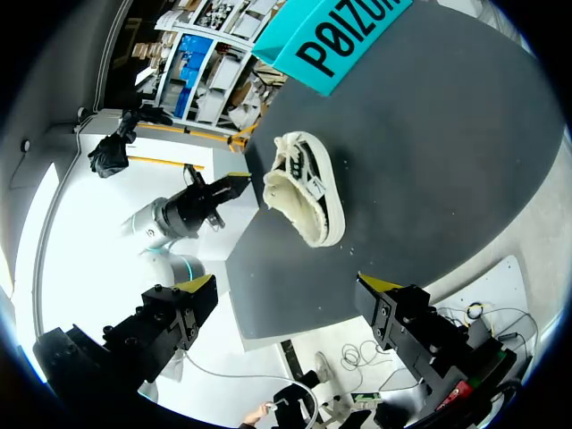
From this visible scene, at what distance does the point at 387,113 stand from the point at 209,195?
0.347 m

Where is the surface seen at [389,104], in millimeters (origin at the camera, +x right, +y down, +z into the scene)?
(176, -187, 252)

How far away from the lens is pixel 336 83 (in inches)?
13.66

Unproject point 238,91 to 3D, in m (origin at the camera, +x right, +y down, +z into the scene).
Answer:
(-0.684, -1.683, 2.180)

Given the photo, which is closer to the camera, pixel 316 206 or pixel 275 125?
pixel 316 206

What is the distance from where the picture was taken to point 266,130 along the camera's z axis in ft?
1.970

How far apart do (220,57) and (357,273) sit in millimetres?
2317

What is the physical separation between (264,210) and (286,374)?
1.758 m

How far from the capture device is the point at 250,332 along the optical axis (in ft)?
1.944

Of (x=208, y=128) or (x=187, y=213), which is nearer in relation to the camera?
(x=187, y=213)

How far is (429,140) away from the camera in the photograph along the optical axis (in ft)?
0.659

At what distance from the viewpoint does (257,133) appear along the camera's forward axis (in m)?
0.656

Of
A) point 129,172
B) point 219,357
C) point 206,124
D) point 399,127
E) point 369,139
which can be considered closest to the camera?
point 399,127

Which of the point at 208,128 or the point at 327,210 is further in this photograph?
the point at 208,128

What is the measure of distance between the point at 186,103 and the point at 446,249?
254.4 centimetres

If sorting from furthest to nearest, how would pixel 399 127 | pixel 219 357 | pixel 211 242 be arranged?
pixel 219 357
pixel 211 242
pixel 399 127

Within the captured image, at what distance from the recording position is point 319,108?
39.6cm

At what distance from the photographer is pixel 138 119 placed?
4.547 ft

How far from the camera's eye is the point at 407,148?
23.2cm

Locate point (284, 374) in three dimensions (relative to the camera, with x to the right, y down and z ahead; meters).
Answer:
(-0.026, 1.570, 1.332)

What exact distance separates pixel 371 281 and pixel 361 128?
0.976ft

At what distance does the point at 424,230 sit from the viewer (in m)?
0.207

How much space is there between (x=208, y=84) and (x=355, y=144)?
2217 mm
